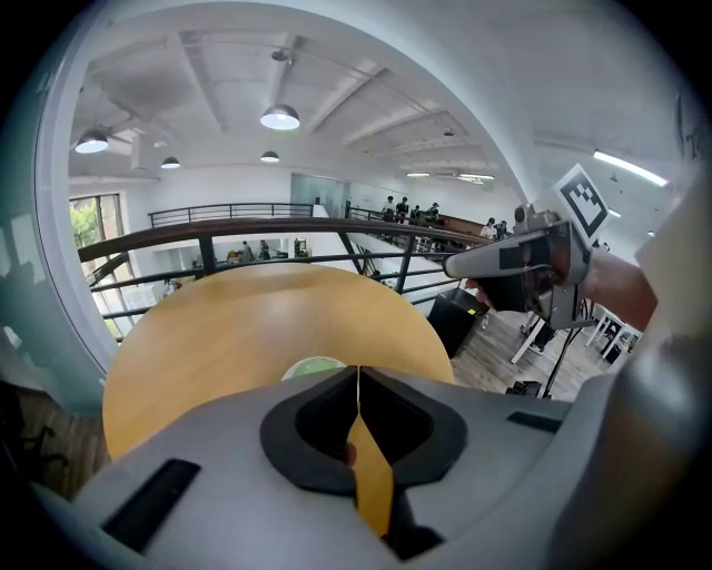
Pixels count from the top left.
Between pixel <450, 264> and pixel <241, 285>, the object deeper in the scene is pixel <241, 285>.
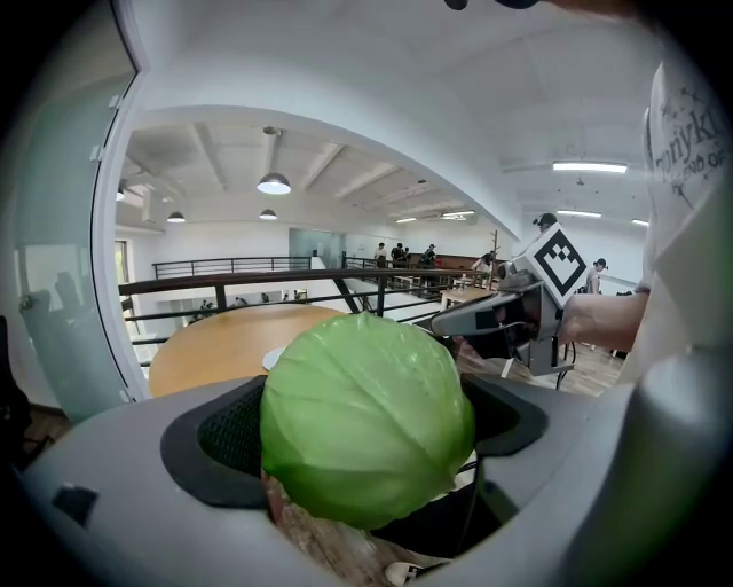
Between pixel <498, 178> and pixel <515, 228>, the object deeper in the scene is pixel <515, 228>.
